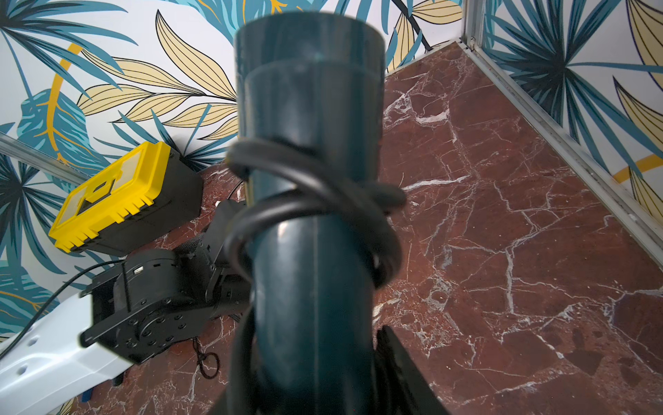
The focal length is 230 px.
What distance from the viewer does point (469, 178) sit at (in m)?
0.408

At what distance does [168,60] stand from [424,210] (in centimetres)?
65.5

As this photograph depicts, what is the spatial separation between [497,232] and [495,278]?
0.067 m

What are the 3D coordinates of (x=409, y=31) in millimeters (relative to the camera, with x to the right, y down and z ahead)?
(209, -399, 577)

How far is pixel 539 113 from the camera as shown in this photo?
449mm

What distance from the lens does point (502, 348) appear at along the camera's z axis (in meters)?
0.297

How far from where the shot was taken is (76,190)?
0.668 metres

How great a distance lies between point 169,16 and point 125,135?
36.5 centimetres

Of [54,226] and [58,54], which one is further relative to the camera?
[54,226]

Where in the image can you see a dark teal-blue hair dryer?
(308, 151)

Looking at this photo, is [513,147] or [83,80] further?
[83,80]

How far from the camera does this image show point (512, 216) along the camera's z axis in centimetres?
35.6

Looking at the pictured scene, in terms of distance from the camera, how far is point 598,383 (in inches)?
10.01

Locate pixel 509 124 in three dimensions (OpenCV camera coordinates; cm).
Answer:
(33.2, -13.4, 42.0)

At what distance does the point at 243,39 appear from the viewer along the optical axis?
6.3 cm

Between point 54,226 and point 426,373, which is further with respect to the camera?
point 54,226

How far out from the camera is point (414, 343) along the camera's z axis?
337 mm

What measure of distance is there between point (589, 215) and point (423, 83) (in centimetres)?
38.7
